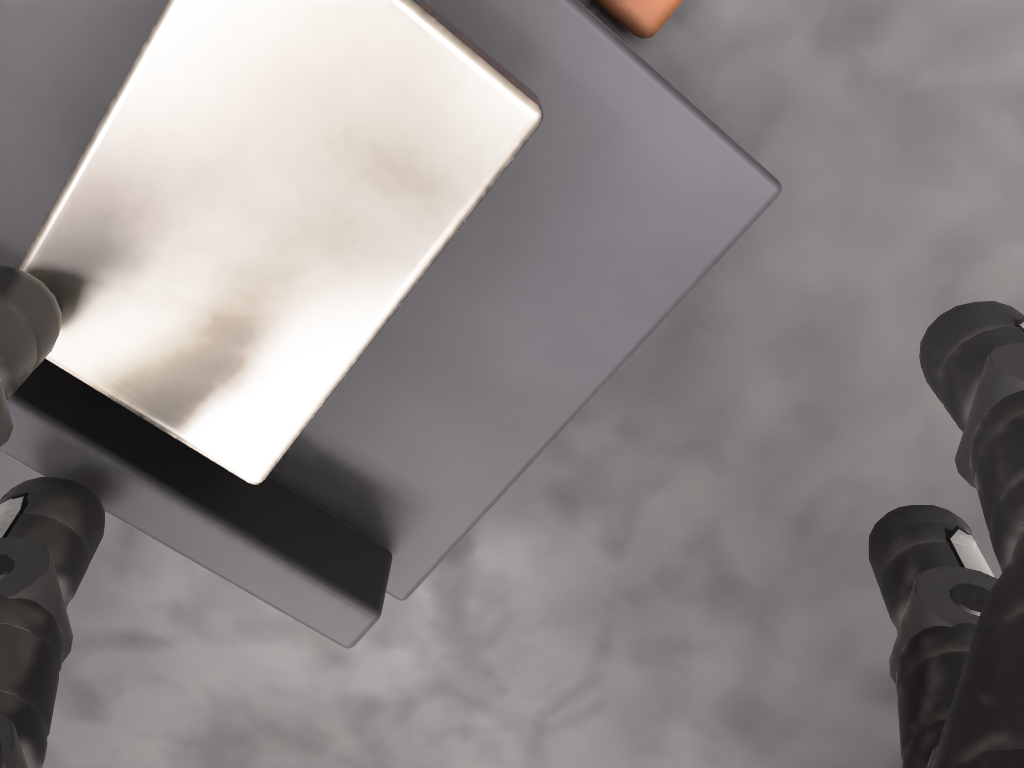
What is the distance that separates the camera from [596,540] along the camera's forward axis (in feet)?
0.68

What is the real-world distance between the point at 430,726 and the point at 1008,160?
199 mm

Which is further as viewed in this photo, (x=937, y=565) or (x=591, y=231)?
(x=591, y=231)

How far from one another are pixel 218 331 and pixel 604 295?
0.07 meters

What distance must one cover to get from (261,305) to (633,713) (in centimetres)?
16.3

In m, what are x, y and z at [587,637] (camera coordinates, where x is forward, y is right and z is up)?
(0.221, 0.020, -0.067)

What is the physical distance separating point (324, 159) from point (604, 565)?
0.13m

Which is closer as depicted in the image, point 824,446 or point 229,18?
point 229,18

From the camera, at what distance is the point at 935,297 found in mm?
182

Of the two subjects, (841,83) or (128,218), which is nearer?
(128,218)

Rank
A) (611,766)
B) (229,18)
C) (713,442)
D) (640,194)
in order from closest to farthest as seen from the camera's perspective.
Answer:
(229,18) < (640,194) < (713,442) < (611,766)

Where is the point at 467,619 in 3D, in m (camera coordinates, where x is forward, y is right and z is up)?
(0.218, -0.012, -0.062)

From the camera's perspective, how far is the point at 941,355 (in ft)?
0.39

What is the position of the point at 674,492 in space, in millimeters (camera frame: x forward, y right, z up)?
(202, 39, -26)

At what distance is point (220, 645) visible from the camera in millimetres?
222

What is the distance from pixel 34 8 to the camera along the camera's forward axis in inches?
5.39

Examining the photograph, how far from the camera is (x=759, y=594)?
0.22m

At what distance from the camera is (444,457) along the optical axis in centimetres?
17.3

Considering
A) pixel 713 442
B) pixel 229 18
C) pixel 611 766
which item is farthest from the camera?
pixel 611 766

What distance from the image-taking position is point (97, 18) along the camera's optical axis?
138 mm

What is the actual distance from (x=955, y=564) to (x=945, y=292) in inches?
3.02

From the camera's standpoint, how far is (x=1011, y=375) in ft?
0.33

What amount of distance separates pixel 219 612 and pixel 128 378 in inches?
4.04
